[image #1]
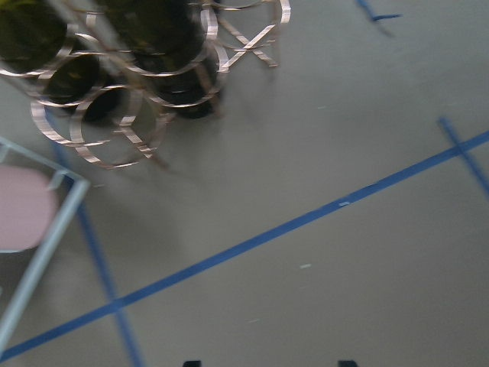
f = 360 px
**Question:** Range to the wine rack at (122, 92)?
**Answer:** 41.8 centimetres

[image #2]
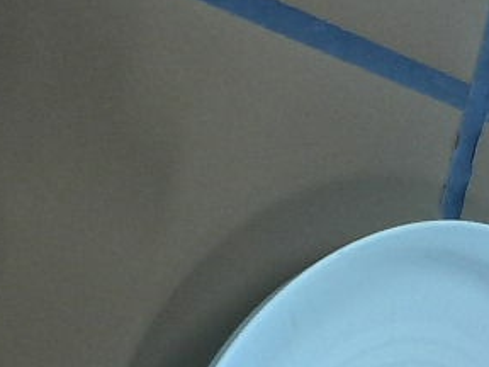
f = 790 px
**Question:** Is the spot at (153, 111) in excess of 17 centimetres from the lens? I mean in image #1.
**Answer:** yes

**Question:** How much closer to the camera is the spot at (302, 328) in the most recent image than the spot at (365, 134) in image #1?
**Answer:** 14.0 centimetres

